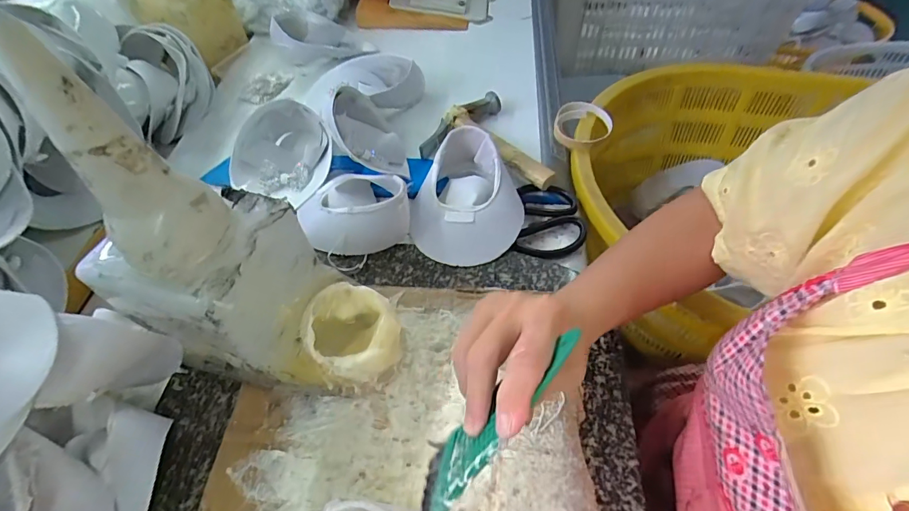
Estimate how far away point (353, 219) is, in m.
0.44
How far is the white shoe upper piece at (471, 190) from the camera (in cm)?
47.4
